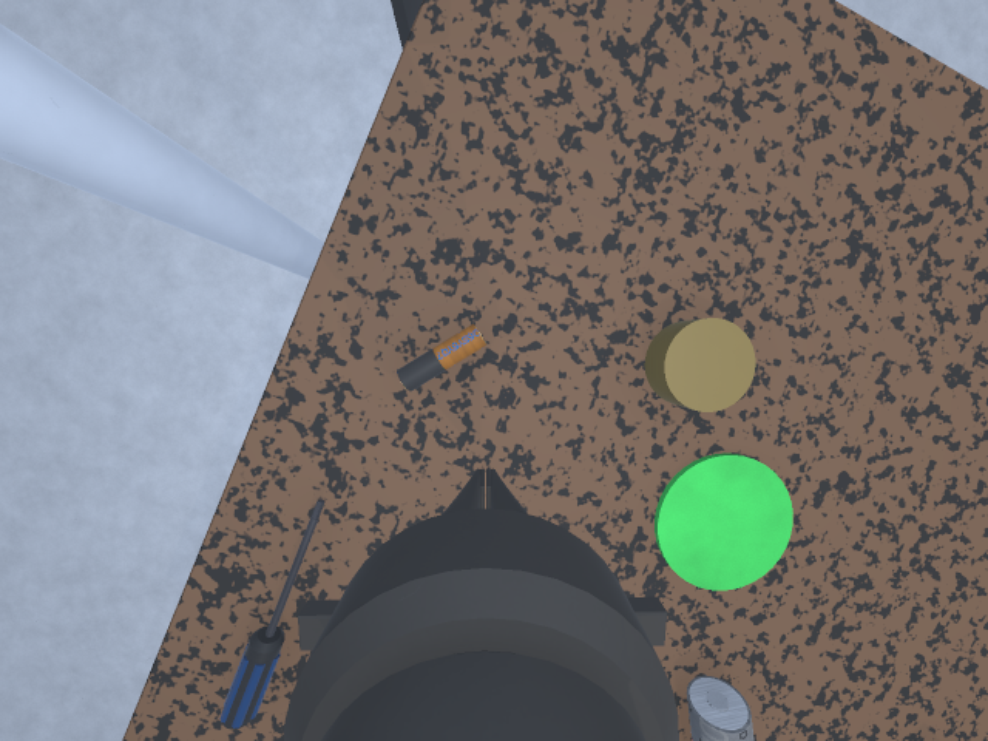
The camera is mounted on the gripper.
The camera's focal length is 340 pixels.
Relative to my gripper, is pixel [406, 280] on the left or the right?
Left
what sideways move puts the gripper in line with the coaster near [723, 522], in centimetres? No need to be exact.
Right: 15 cm
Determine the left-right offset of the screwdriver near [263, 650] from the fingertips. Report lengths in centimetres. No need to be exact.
Left: 12 cm
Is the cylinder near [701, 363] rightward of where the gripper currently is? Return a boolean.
True
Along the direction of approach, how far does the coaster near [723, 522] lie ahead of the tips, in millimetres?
29 mm
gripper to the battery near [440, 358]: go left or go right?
Left
